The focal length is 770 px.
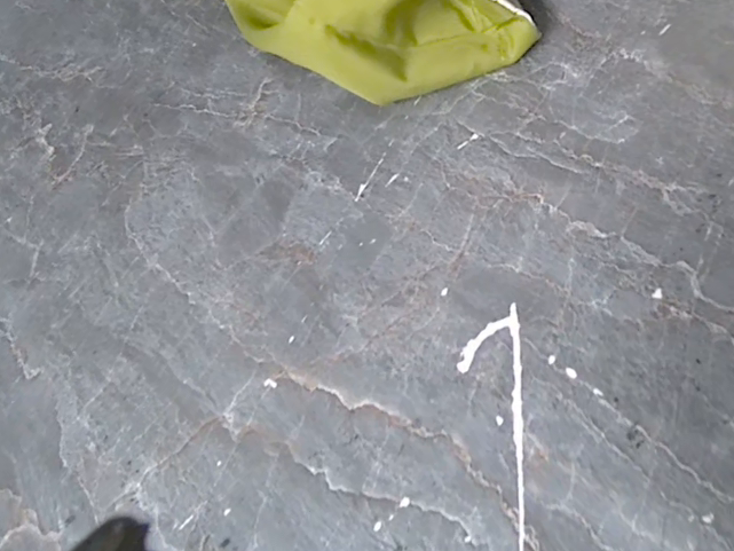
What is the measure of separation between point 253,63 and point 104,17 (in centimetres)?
10.3

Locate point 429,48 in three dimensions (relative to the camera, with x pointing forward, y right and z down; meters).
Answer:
(0.281, 0.024, -0.080)

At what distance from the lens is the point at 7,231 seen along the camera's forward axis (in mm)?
369

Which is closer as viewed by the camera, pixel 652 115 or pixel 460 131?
pixel 652 115

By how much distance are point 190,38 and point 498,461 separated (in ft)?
0.763

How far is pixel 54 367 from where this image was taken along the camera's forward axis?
0.329 meters

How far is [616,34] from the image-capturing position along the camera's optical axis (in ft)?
0.860

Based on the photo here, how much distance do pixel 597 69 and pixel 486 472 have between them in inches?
5.19

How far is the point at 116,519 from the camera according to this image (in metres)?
0.293

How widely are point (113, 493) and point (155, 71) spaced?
0.168 m

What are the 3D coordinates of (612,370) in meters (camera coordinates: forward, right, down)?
(0.228, 0.074, 0.026)

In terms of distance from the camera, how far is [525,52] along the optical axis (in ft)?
0.900

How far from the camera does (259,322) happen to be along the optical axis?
0.962 ft

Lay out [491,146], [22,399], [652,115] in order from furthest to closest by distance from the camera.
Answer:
[22,399] → [491,146] → [652,115]

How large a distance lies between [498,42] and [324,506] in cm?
15.5

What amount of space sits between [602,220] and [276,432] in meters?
0.123

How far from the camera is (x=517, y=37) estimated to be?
0.271m

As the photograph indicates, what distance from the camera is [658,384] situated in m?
0.220

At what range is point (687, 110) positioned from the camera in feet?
0.789

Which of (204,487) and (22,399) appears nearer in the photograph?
(204,487)

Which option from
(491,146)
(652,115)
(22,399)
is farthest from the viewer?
(22,399)

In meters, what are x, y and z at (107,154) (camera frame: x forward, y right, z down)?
(0.361, -0.107, -0.053)
